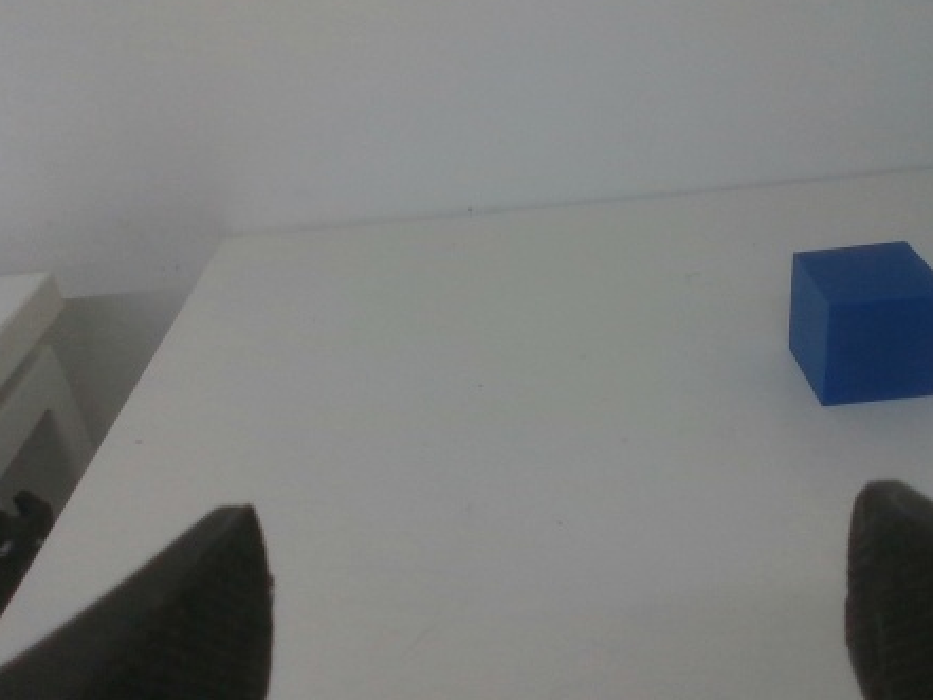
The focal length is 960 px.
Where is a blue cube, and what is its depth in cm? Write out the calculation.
Location: (870, 299)
Endpoints: (863, 245), (878, 399)
Span in pixels = sqrt((878 - 863)**2 + (399 - 245)**2) = 155 px
Physical span ~ 6.6 cm
Distance from the camera = focal length * physical span / span in pixels = 960 * 6.6 / 155 = 40.9 cm
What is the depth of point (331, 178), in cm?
61.6
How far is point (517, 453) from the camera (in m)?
0.40
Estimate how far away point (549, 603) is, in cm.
32.2
